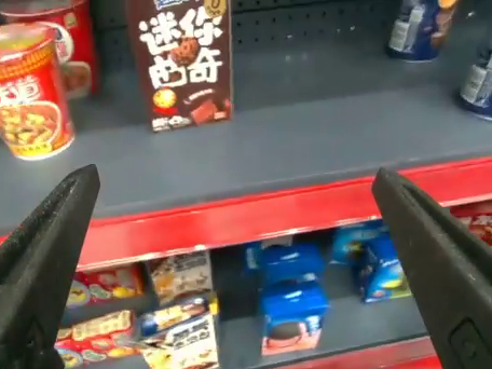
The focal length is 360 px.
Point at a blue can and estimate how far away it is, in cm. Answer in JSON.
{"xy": [425, 17], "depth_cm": 41.8}
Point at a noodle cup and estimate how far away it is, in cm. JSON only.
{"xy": [3, 63], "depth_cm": 27.1}
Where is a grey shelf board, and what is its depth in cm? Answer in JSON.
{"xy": [345, 111], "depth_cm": 38.5}
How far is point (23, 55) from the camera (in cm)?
27.7
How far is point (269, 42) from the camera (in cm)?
50.6
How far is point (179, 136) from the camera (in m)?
0.36
